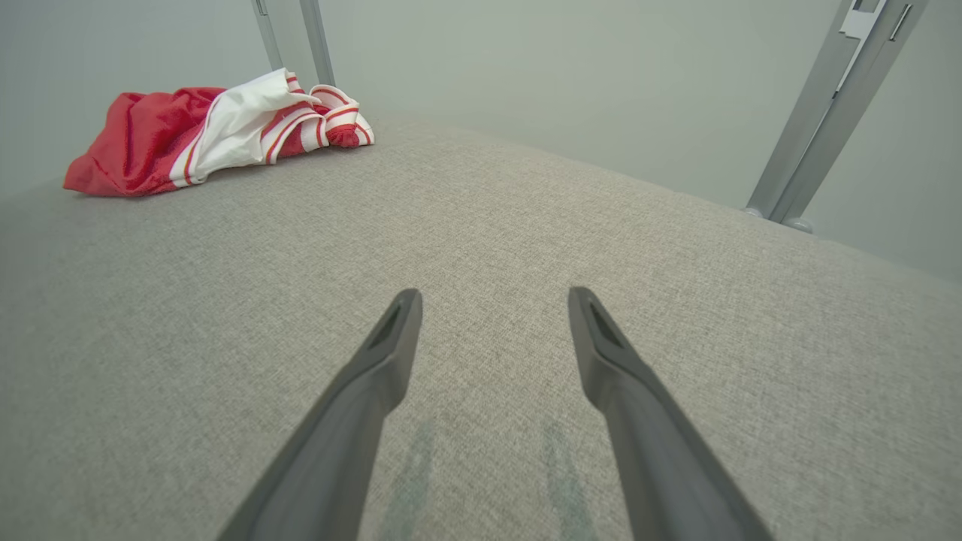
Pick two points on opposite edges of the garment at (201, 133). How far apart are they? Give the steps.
True size ≈ 21.4 cm
Endpoints: (86, 152), (358, 109)
Size in pixels = √((358 - 86)² + (152 - 109)²) = 275 px
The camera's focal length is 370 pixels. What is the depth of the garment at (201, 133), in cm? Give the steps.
Depth = focal length · true size / size in pixels = 370 · 21.4 / 275 = 28.8 cm
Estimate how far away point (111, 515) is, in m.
0.116
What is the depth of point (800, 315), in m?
0.177
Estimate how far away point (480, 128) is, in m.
0.682
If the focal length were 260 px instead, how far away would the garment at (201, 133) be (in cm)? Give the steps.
Depth = focal length · true size / size in pixels = 260 · 21.4 / 275 = 20.2 cm
